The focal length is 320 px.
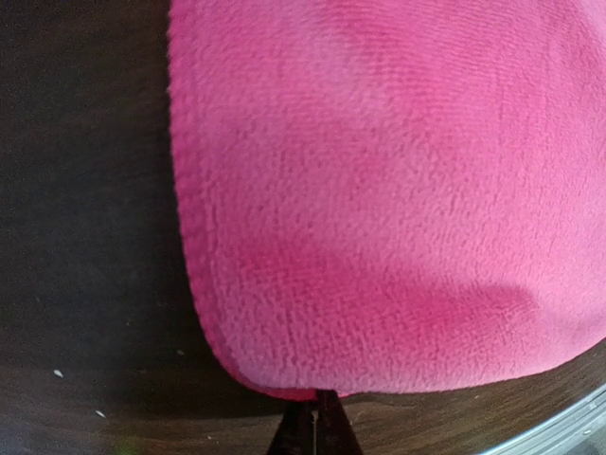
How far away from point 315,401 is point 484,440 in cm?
13.3

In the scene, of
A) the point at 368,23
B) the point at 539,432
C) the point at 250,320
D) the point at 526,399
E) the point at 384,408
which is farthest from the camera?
the point at 539,432

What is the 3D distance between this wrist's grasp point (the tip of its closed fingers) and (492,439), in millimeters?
136

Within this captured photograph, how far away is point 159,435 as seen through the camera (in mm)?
94

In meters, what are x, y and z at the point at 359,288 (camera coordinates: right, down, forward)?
(0.011, 0.012, 0.074)

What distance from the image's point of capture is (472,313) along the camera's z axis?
0.082 meters

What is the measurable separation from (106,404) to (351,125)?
4.52 inches

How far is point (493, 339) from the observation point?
0.279 feet

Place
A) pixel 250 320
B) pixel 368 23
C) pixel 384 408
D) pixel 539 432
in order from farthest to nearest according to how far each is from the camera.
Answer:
pixel 539 432, pixel 384 408, pixel 250 320, pixel 368 23

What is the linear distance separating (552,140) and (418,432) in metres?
0.124

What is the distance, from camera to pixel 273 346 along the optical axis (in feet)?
0.245

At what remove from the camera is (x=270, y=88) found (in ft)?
0.182

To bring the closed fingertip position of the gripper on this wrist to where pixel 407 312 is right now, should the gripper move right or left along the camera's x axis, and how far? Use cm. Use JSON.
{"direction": "right", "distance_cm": 2.4}

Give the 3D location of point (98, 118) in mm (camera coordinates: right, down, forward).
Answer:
(-44, -24, 52)

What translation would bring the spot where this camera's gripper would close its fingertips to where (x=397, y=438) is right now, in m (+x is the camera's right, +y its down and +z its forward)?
(0.036, 0.034, 0.022)

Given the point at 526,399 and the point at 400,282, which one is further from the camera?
the point at 526,399

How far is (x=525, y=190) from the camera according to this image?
72 mm

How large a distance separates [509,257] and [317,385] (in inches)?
2.57

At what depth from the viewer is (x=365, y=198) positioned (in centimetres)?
6.7

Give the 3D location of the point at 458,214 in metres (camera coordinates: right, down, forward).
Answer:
(0.036, -0.005, 0.071)

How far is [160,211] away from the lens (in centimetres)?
6.3

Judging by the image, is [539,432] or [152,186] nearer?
[152,186]

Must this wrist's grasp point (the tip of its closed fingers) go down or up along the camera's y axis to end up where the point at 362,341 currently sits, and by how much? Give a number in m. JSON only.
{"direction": "up", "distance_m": 0.027}

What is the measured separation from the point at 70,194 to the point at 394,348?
0.290 ft

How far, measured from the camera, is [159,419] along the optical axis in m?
0.090

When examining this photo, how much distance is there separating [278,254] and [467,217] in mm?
46
